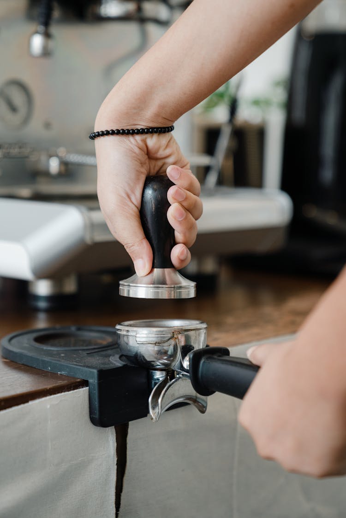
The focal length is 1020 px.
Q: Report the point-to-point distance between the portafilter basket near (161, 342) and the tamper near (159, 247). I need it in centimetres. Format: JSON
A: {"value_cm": 8.2}
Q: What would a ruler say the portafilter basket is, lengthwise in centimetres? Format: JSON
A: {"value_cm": 6.4}
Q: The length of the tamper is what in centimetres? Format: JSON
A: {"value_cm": 9.2}
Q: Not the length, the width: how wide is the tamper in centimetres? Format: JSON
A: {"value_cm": 4.9}
